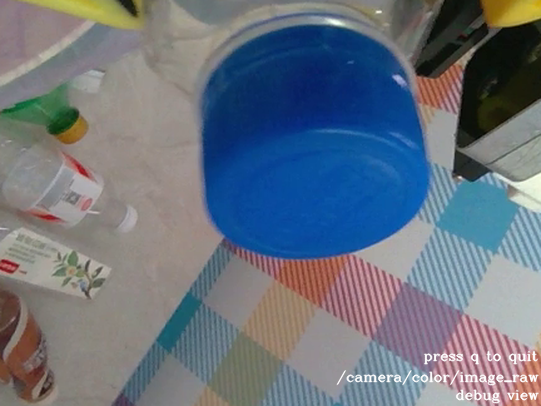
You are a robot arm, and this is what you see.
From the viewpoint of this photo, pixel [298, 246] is 3 inches away.
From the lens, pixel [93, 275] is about 20 inches away.
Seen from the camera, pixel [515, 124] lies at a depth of 5 inches.
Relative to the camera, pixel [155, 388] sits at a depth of 30 inches.
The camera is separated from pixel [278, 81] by 3 inches.
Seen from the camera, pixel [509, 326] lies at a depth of 22 inches.
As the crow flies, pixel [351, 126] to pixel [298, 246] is 1 inch.
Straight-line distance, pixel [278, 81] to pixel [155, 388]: 30 inches.
